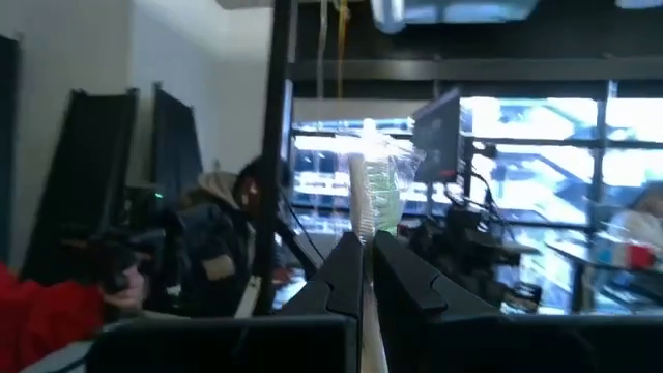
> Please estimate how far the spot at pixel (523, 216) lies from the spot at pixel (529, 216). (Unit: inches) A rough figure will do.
about 2 in
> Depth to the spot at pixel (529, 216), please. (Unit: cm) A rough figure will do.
about 318 cm
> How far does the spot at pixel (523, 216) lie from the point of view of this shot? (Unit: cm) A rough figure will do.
about 320 cm
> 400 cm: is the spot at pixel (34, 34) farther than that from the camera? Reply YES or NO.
NO
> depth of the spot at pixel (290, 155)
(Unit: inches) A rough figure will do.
about 137 in
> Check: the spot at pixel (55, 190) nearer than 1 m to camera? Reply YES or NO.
NO
